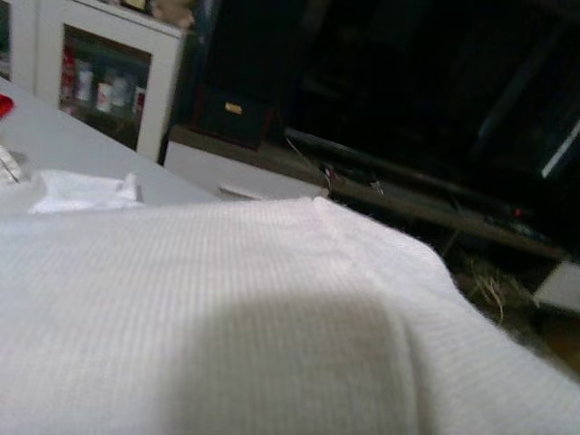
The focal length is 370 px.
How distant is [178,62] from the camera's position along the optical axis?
43.03 inches

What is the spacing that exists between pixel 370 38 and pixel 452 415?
4.422 feet

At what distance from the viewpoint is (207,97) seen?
3.795 ft

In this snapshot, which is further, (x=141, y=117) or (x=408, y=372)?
(x=141, y=117)

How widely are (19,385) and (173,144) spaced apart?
1139 millimetres

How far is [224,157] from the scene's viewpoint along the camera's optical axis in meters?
1.193

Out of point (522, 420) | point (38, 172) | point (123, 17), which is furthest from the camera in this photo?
point (123, 17)

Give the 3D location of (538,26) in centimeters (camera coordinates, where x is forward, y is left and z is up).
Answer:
(127.7, -86.8, 65.5)

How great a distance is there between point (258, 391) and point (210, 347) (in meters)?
0.029

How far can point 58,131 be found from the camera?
612 mm

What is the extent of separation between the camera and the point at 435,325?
91mm

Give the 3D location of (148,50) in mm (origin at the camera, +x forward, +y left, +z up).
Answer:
(1042, 409, 469)

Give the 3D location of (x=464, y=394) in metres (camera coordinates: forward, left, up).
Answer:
(0.100, -0.047, -0.049)

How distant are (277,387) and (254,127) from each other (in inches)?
45.82

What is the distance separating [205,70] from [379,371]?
3.810ft

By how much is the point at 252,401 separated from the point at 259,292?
0.031m

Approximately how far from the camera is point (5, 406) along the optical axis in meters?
0.096

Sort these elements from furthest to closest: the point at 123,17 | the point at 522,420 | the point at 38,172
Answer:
the point at 123,17 > the point at 38,172 > the point at 522,420

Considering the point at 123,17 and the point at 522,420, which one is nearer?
the point at 522,420

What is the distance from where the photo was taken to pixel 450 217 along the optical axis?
4.371 ft

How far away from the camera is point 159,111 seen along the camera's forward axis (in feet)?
3.675

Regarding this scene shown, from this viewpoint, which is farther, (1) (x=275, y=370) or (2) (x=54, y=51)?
(2) (x=54, y=51)

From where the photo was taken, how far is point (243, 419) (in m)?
0.094
